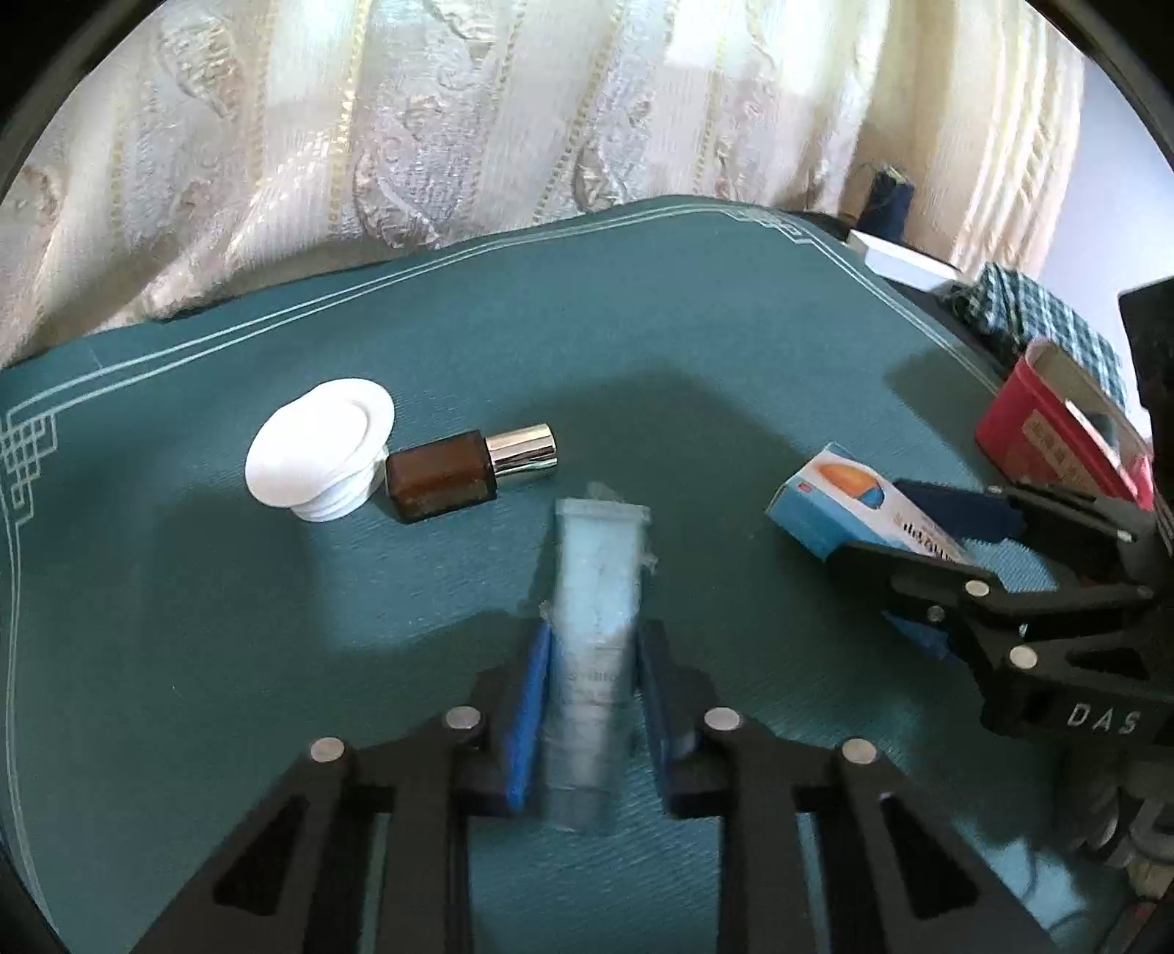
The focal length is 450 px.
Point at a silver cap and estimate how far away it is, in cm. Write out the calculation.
Position in the image: (523, 452)
Edge pixels: (491, 460), (555, 445)
Size in pixels = √((555 - 491)² + (460 - 445)²) = 66 px
Actual size ≈ 2.2 cm
Depth = focal length × actual size / size in pixels = 450 × 2.2 / 66 = 15.0 cm
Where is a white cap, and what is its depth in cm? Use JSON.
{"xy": [315, 459], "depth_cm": 14.5}
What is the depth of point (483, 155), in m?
0.226
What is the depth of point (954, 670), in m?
0.119
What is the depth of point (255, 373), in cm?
20.4
